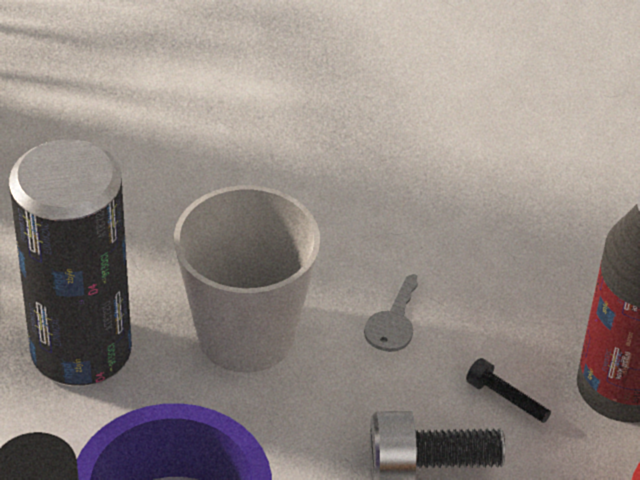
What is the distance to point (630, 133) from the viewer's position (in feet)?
3.70

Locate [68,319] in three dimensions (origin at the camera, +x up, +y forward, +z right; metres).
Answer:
(-0.039, 0.942, -0.124)

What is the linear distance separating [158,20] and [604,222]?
1.010ft

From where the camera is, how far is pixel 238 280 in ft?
3.34

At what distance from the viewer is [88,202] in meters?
0.89

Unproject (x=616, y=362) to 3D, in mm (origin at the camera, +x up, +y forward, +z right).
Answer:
(-61, 953, 148)

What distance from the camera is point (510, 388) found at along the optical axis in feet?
3.22

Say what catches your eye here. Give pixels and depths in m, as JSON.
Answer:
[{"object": "bolt", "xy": [427, 447], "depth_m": 0.935}, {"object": "cup", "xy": [246, 256], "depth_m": 1.009}]

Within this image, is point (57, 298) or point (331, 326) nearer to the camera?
point (57, 298)

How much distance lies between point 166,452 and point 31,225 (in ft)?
0.43

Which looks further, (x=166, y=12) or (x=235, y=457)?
(x=166, y=12)

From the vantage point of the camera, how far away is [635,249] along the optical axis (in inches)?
35.60

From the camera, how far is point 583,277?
41.34 inches

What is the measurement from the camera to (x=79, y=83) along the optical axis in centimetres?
114.2

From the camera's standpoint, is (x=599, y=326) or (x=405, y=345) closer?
(x=599, y=326)

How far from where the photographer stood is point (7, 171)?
1.09 m

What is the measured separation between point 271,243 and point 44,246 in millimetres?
142

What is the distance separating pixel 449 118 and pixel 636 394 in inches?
9.42
